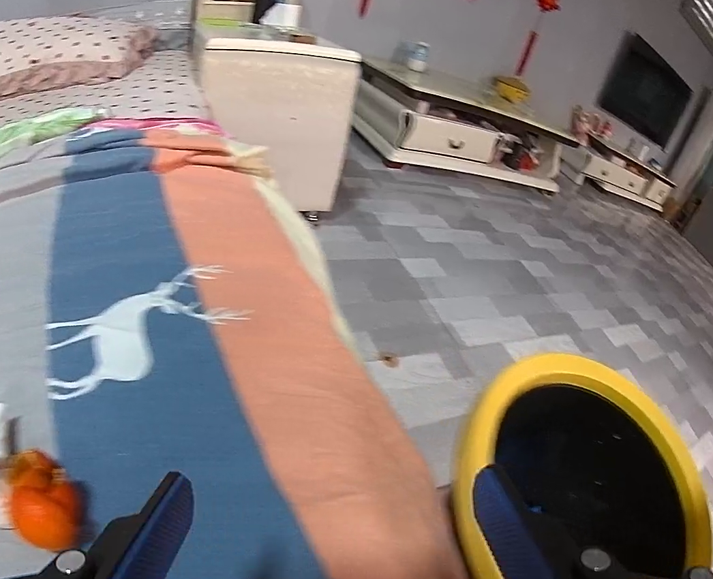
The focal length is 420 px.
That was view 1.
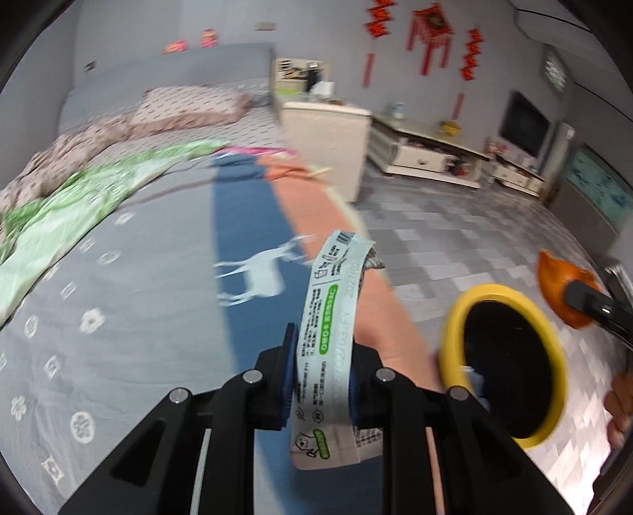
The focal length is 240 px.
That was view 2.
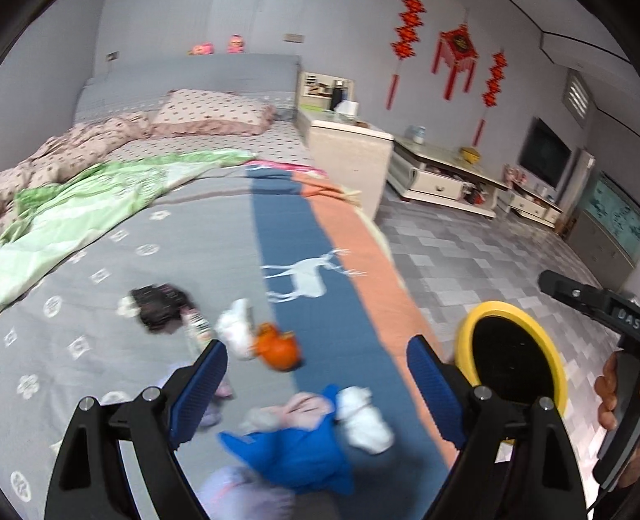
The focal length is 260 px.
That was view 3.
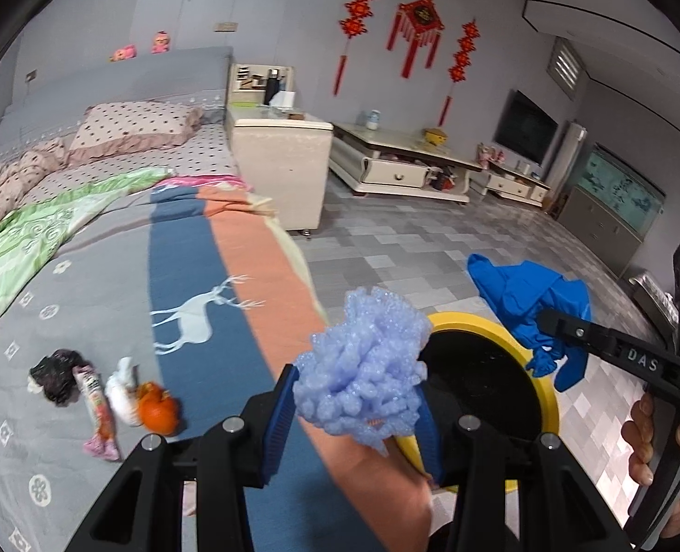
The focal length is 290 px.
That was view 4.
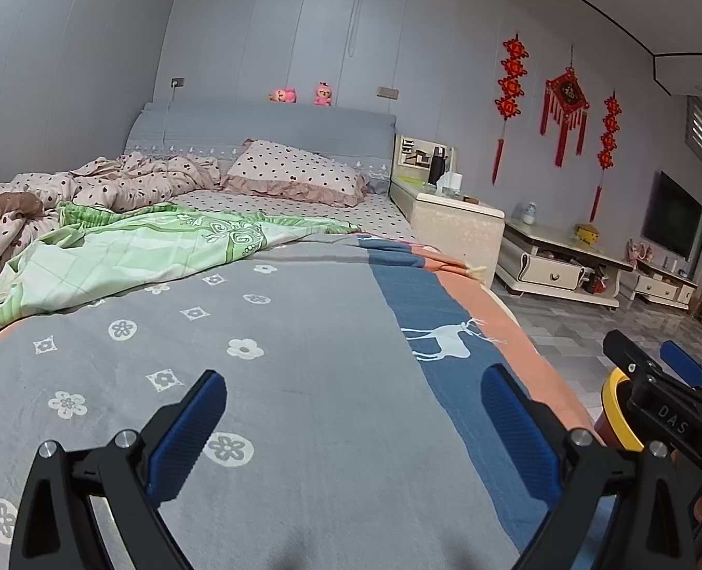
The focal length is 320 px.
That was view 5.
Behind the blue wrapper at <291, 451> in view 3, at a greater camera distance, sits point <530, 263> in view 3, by 65.9in.
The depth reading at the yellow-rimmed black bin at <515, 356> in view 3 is 15.3in.
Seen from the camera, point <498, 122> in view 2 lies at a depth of 88.0in.
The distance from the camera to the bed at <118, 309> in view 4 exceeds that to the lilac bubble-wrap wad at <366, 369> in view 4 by 9.9in.
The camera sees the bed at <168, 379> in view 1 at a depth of 10.1in.
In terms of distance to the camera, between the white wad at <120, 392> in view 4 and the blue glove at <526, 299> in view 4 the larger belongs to the white wad.
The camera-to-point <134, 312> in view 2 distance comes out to 10.6in.
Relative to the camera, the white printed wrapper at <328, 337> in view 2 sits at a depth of 3.7in.
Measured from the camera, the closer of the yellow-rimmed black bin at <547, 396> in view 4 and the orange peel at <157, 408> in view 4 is the orange peel.
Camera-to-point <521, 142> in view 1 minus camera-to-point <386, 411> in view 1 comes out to 81.5in.
